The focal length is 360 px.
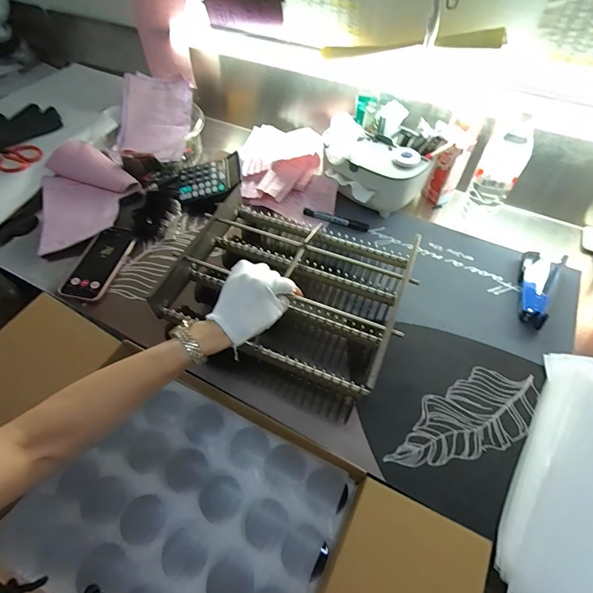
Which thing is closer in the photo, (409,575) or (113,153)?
(409,575)

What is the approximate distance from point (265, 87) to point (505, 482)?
960 mm

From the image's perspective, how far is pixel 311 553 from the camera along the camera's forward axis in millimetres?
464

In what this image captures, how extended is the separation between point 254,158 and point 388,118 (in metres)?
0.29

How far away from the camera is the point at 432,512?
41.9 centimetres

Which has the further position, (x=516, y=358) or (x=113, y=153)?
(x=113, y=153)

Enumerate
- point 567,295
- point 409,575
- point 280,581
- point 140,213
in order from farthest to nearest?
point 140,213 → point 567,295 → point 280,581 → point 409,575

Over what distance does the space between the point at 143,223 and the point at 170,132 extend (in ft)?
0.92

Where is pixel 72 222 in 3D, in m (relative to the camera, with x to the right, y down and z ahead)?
(-0.438, -0.146, 0.701)

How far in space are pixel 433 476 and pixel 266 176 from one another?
23.15 inches

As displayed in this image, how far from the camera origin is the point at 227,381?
1.708 ft

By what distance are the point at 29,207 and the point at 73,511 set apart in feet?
1.97

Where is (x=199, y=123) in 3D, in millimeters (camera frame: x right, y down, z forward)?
(-212, -379, 785)

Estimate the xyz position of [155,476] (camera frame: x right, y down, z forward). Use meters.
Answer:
(-0.207, 0.264, 0.525)

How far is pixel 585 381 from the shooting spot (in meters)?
0.48

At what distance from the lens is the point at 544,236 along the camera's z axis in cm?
70.8

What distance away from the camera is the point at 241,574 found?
458 mm

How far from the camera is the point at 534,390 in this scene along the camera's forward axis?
0.50m

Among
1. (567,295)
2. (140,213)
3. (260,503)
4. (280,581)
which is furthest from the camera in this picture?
(140,213)

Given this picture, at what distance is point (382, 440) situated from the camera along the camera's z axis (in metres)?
0.47

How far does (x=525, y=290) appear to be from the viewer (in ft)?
1.91

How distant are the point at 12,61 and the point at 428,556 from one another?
4.824 ft

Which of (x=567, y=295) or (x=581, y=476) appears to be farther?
(x=567, y=295)
